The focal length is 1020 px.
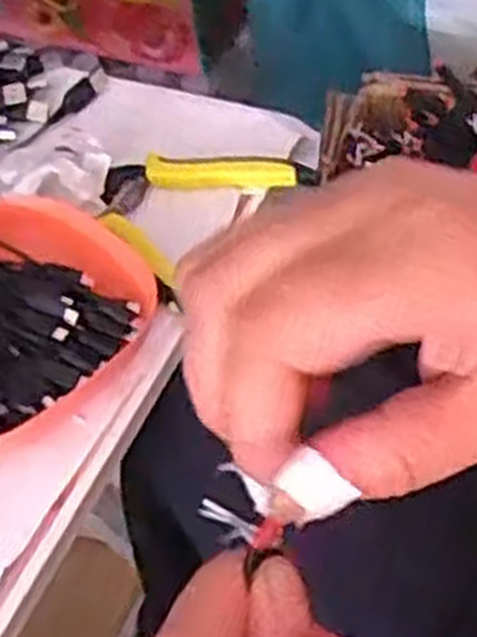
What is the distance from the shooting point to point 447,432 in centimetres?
22.8

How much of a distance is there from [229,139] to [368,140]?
14.7 centimetres

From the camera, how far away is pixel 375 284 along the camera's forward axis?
8.42 inches

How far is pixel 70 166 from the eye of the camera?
1.917 feet

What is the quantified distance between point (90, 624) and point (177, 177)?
0.511 meters

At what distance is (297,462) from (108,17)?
3.207 ft

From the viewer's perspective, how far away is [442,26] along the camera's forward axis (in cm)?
82.2

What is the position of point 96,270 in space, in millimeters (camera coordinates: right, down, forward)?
(-73, -25, 536)

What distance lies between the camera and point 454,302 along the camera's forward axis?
0.216 m

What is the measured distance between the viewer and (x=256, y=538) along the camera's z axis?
0.767 feet

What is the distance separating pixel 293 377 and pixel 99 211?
14.41 inches

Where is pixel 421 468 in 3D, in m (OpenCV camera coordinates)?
(0.041, 0.034, 0.228)

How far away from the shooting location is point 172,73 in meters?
1.143

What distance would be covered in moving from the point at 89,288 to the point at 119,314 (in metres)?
0.025

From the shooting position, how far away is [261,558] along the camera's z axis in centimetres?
23.1

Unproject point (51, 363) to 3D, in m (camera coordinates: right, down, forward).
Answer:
(-0.086, 0.020, 0.487)

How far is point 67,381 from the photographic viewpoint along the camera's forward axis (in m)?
0.485

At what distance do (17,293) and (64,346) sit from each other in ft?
0.138
